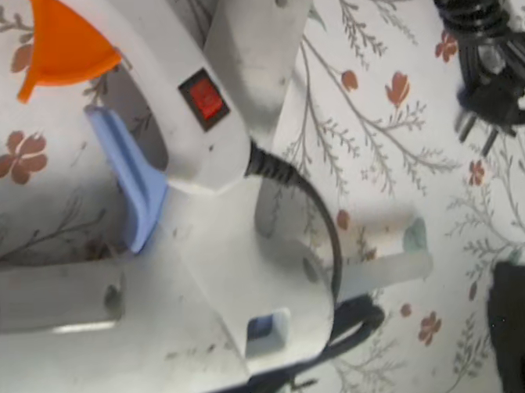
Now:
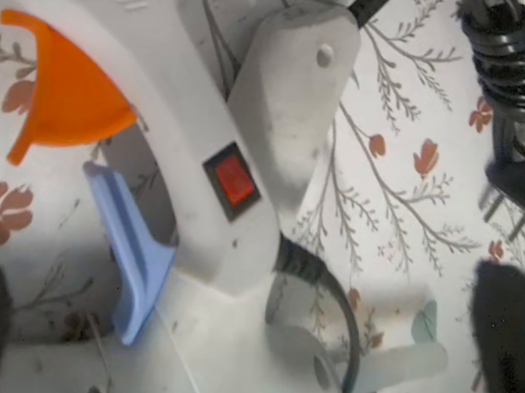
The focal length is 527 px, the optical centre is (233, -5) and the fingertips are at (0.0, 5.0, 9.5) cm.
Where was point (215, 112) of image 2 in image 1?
[187, 48]
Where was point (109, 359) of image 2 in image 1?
[123, 266]
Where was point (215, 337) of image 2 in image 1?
[211, 240]
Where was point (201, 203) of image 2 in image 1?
[179, 119]
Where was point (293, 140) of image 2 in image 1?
[261, 70]
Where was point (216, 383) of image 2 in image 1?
[215, 278]
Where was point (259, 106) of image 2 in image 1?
[229, 45]
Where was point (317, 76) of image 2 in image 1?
[277, 15]
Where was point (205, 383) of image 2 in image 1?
[205, 277]
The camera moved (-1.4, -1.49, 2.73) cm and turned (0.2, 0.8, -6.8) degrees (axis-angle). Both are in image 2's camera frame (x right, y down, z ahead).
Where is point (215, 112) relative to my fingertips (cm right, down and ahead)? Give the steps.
Match in image 1: (187, 48)
Lens distortion: small
Without the rotation = (187, 48) rotated by (-0.2, -0.8, 6.8) degrees = (174, 44)
Shift in y = 44 - 112 = -68 px
Pixels from centre = 44 - (-5) = 49 px
Depth = (focal length · move down - pixels from centre · move ahead) / shift = (527 · (-1.49) - 49 · 2.73) / (-68) = (-785.23 - 133.77) / (-68) = -919 / (-68) = 13.5 cm
Right of the camera ≈ -0.4 cm
Down from the camera ≈ 2.8 cm
Offset = (right, down, depth) - fingertips = (-0.4, 2.8, 13.5) - (0.0, 5.0, 9.5) = (-0.4, -2.2, 4.0) cm
Between the fingers? no
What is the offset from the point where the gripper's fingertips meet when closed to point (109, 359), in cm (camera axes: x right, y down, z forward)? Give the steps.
Match in image 1: (123, 266)
Lens distortion: small
Without the rotation = (123, 266) rotated by (-0.2, -0.8, 6.8) degrees = (83, 254)
Shift in y = 254 - 359 = -105 px
Pixels from centre = 254 - (-5) = 259 px
Depth = (focal length · move down - pixels from centre · move ahead) / shift = (527 · (-1.49) - 259 · 2.73) / (-105) = (-785.23 - 707.07) / (-105) = -1492.3 / (-105) = 14.2 cm
Right of the camera ≈ -3.3 cm
Down from the camera ≈ 9.2 cm
Offset = (right, down, depth) - fingertips = (-3.3, 9.2, 14.2) - (0.0, 5.0, 9.5) = (-3.3, 4.2, 4.7) cm
Between the fingers? no
